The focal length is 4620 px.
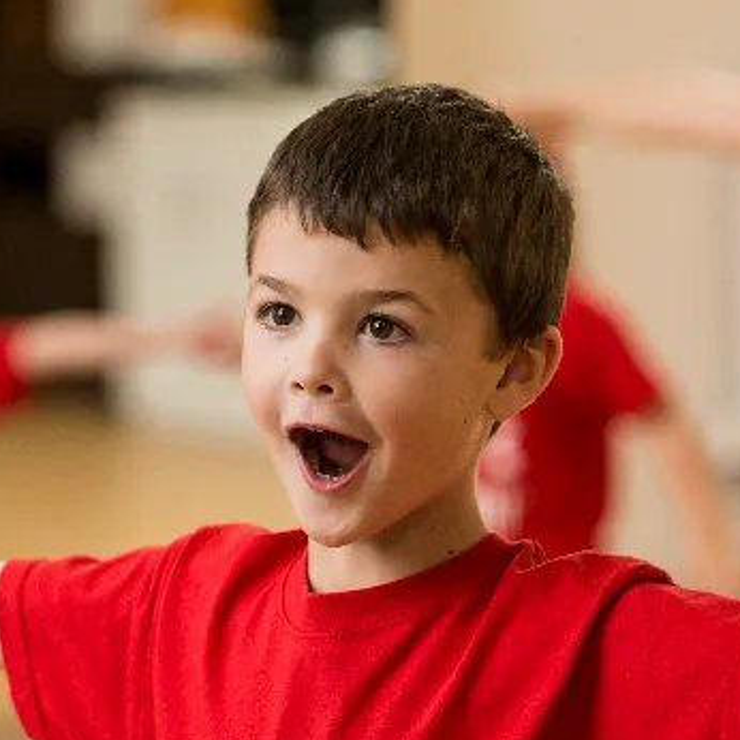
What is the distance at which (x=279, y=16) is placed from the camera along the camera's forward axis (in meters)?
10.6

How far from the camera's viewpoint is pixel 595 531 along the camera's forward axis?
4461 mm

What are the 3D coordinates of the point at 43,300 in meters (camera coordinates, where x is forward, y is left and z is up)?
(11.33, 0.80, 0.17)

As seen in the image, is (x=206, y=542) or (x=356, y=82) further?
(x=356, y=82)

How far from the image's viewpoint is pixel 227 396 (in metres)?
10.0

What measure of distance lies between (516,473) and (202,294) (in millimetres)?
5865

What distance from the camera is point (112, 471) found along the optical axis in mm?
8983

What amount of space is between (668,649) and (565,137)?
226 centimetres

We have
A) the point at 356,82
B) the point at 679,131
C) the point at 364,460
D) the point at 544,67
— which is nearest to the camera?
the point at 364,460

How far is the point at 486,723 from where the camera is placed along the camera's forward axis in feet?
6.37

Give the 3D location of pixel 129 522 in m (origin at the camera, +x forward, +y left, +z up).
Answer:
(7.76, 0.40, -0.26)

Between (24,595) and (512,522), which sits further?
(512,522)

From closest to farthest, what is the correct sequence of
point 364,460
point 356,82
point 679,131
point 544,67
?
point 364,460 → point 679,131 → point 544,67 → point 356,82

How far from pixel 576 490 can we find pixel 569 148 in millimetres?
2226

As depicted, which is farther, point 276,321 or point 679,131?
point 679,131

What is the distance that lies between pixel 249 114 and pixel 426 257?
26.1 feet

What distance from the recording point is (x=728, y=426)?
674 cm

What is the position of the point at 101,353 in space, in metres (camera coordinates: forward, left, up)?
(4.53, 0.26, 0.02)

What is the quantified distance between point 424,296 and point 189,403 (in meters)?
8.33

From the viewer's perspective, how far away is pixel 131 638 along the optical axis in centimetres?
215

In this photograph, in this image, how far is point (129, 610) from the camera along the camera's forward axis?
2.16 metres

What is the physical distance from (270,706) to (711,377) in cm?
480

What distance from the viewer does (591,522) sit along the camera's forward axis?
441 centimetres
